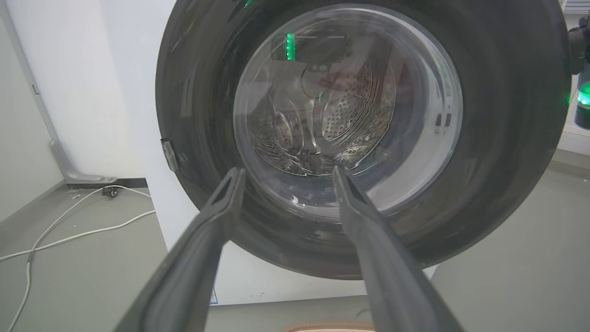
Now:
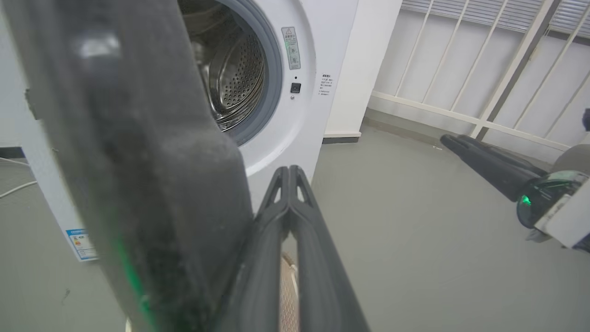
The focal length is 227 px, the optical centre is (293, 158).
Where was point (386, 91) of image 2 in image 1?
hidden
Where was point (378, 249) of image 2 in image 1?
out of view
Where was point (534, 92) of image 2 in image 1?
out of view
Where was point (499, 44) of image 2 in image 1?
out of view
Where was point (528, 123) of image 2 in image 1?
out of view
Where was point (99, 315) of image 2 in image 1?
out of view
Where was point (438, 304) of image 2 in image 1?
out of view
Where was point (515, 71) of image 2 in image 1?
out of view
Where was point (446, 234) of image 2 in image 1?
out of view
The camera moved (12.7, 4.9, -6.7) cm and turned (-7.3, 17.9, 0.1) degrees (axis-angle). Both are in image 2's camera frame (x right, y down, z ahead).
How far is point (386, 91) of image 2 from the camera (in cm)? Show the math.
Match in image 1: hidden, so can't triangulate
Estimated depth ≈ 190.0 cm
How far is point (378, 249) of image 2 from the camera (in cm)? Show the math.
Match in image 1: out of view, so can't triangulate
Estimated depth ≈ 77.3 cm
